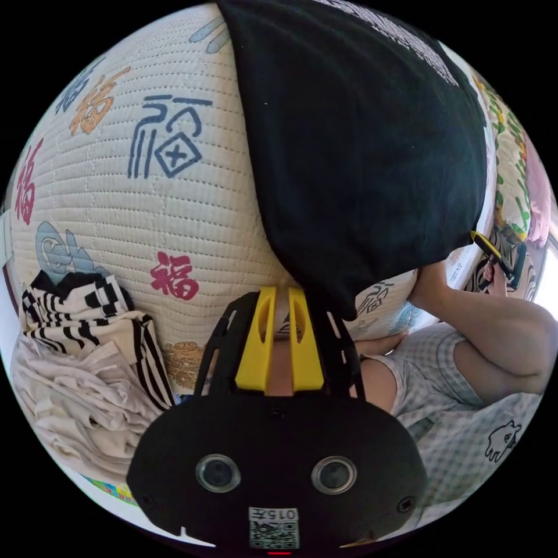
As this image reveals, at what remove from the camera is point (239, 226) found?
0.398ft

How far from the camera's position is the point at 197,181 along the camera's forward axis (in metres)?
0.093

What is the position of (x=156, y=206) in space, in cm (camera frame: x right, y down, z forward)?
(-9.3, -5.8, 9.2)

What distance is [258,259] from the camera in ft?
0.468

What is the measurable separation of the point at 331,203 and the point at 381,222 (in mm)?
66

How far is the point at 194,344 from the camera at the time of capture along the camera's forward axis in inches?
7.26

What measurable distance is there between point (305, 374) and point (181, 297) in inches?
5.37

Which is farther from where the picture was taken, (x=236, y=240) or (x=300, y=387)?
(x=236, y=240)

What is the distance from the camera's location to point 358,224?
138 millimetres

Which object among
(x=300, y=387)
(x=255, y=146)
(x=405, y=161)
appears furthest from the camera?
(x=405, y=161)

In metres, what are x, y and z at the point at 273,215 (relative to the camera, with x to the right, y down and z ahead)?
(-0.005, -0.051, 0.115)

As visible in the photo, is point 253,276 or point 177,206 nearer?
point 177,206

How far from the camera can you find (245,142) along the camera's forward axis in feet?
0.283

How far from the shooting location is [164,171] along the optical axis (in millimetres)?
80

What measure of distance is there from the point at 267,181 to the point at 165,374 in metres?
0.259

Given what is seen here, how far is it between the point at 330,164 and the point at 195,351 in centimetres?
25.6

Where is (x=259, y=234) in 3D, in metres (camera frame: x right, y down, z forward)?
(-0.018, -0.041, 0.130)

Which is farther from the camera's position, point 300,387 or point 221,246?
point 221,246

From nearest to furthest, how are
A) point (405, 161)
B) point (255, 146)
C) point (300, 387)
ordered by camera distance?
point (300, 387) < point (255, 146) < point (405, 161)

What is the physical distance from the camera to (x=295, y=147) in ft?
0.293

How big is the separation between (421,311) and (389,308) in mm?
212

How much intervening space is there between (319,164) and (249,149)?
0.173ft

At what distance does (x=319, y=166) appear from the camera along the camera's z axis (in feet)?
0.333
